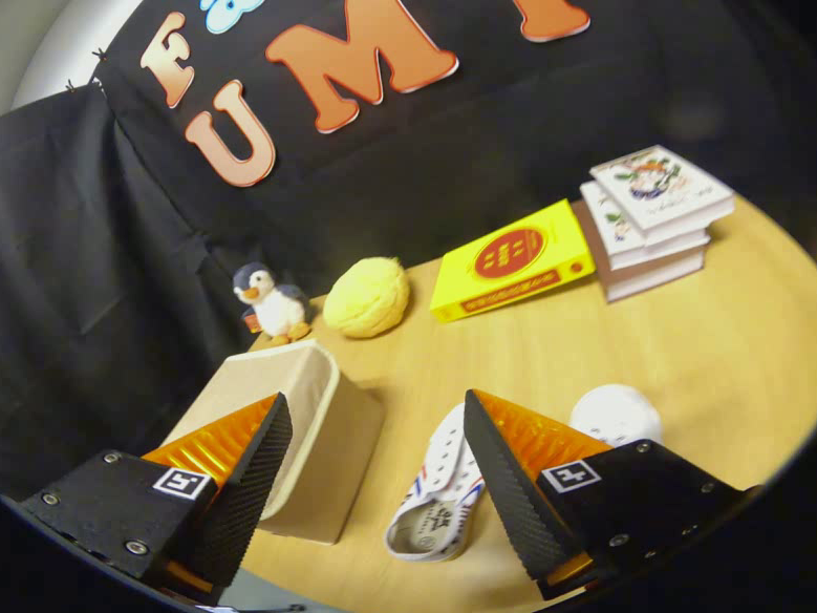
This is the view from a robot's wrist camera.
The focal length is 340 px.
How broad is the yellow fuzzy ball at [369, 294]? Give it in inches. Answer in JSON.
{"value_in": 6.0}
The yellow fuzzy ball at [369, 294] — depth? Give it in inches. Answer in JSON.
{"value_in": 23.6}
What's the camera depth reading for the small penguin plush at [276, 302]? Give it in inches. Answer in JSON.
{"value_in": 29.2}
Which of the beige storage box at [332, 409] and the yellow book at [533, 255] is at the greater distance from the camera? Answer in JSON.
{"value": "yellow book"}
